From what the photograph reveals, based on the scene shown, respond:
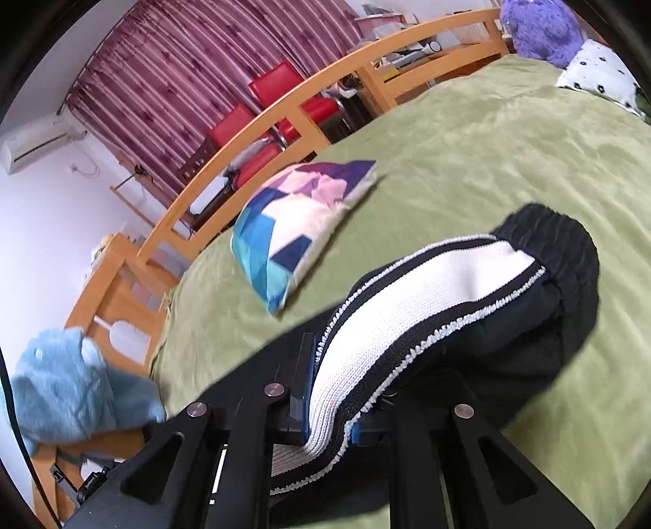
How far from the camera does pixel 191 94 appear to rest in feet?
4.519

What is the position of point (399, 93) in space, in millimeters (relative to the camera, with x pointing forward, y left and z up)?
(662, -231, 622)

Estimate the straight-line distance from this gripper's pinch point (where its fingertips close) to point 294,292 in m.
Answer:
0.340

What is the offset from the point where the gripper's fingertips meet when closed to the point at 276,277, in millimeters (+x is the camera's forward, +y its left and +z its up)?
(307, 96, 37)

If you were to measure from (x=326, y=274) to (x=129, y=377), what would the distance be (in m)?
0.692

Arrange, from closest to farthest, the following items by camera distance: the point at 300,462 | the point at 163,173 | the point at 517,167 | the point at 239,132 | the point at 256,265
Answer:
the point at 300,462 < the point at 517,167 < the point at 256,265 < the point at 239,132 < the point at 163,173

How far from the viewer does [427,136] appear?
0.504 m

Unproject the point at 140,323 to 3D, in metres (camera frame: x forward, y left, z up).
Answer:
(0.762, 0.736, -0.177)

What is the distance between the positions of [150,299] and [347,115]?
1.473 metres

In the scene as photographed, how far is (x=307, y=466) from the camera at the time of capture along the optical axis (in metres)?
0.070

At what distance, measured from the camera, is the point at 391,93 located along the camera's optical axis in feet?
2.157

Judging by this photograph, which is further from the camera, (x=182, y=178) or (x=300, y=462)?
(x=182, y=178)

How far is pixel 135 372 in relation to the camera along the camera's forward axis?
1.977ft

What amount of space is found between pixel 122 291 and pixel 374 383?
107.6 centimetres

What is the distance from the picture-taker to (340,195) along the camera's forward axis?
1.527 ft

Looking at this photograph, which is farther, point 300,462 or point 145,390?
point 145,390

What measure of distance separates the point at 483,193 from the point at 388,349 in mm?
376

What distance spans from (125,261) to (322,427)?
44.81 inches

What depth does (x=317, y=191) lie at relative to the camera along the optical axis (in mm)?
467

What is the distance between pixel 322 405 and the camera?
7.3cm

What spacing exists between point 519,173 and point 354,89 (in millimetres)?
1424

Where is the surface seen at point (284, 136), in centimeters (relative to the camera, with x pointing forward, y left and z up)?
(132.5, 28.0, 85.0)

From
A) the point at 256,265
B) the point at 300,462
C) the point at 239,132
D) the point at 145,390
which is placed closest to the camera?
the point at 300,462

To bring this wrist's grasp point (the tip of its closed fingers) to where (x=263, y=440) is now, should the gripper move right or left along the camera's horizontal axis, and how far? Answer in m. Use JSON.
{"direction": "left", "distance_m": 0.019}

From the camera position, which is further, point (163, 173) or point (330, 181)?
point (163, 173)

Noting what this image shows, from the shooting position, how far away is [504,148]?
347 mm

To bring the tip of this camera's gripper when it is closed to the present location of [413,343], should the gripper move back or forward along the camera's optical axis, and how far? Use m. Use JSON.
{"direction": "back", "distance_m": 0.056}
